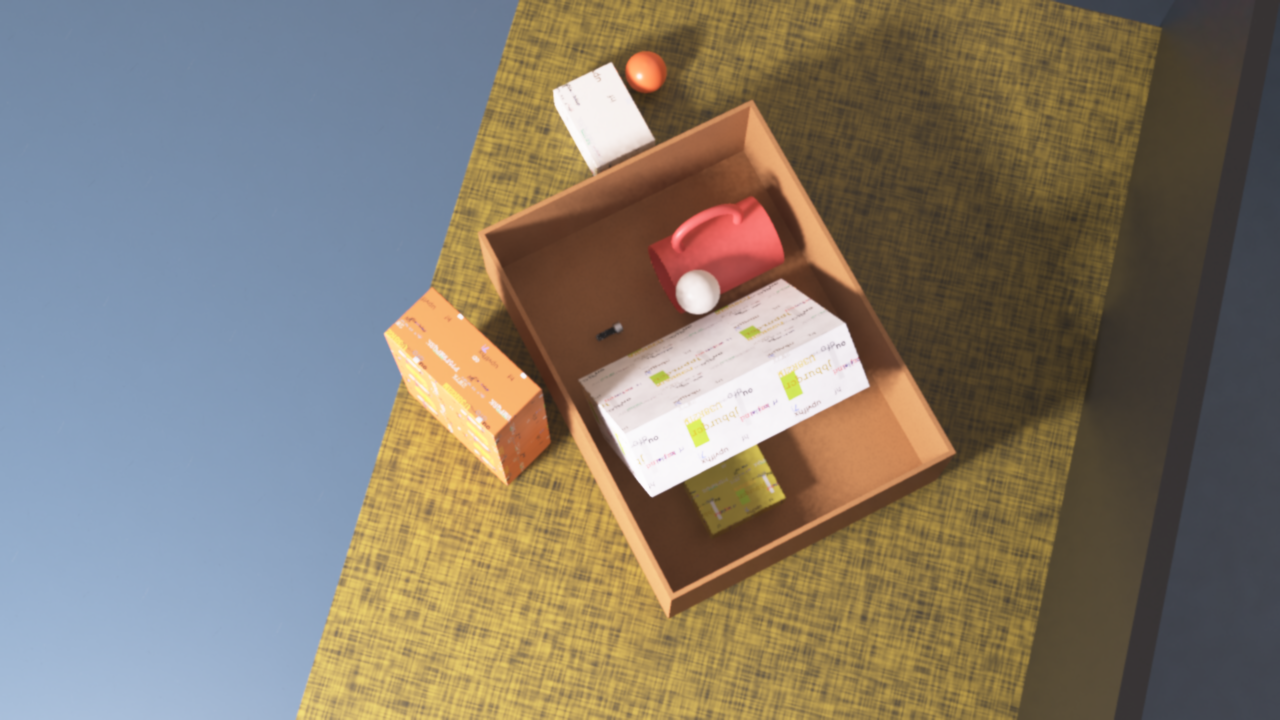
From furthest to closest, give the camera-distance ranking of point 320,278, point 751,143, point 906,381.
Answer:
point 320,278 → point 751,143 → point 906,381

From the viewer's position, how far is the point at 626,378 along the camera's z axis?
1853mm

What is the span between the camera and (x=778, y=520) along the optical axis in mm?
1901

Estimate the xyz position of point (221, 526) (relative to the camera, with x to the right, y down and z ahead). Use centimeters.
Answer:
(-58.4, 23.2, 269.3)

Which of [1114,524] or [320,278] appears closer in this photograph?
[1114,524]

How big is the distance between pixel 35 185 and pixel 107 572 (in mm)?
590

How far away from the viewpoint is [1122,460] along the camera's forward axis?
65.40 inches

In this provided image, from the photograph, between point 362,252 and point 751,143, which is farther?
point 362,252

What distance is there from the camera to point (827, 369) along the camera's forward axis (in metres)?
1.777

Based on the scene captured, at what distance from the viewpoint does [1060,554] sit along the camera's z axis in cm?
184.5

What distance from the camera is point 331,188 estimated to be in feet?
9.283

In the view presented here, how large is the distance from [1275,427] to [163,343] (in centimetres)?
158.8

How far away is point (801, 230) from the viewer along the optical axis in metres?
1.935

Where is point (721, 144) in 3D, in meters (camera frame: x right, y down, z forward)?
(0.083, -0.218, 1.955)

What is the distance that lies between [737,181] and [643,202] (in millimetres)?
100

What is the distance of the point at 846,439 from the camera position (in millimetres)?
1923

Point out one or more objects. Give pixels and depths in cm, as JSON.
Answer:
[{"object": "mug", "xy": [719, 247], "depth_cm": 189.8}]

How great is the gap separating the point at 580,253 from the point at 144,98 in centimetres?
115.3
